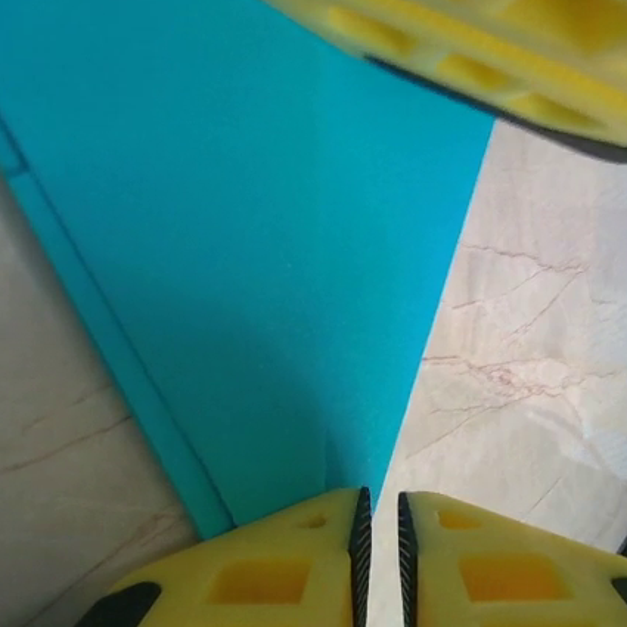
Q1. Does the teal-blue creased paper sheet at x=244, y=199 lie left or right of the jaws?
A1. left

